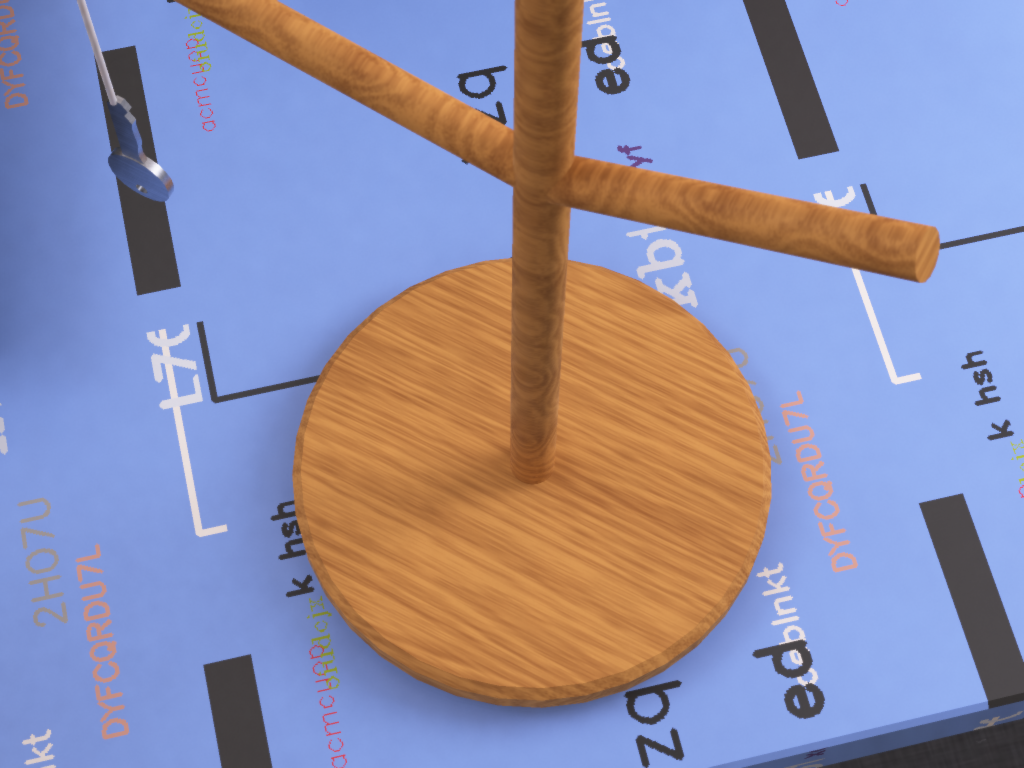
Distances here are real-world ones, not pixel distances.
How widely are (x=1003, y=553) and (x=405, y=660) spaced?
0.194 m

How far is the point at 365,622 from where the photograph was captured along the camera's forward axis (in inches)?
23.78

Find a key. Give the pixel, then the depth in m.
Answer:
[134, 158], 0.578 m

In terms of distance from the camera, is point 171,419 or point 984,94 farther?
point 984,94

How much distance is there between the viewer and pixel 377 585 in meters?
0.609

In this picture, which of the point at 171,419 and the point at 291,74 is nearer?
the point at 171,419

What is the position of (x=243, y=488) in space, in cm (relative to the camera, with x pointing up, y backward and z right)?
(-3.4, -63.7, -8.7)

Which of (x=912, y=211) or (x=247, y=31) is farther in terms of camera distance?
(x=912, y=211)

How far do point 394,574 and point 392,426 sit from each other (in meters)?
0.050

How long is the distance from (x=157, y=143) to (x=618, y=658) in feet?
0.813

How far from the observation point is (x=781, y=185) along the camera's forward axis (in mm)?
686

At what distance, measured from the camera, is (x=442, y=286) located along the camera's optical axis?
25.71 inches

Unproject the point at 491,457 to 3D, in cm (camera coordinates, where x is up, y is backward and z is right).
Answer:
(-2.3, -62.7, -0.7)

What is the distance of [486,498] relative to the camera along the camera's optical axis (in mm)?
621

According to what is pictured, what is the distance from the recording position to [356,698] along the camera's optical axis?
60.8 cm

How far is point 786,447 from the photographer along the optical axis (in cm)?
64.4

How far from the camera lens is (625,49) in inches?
27.95

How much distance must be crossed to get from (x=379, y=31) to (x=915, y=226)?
341 mm
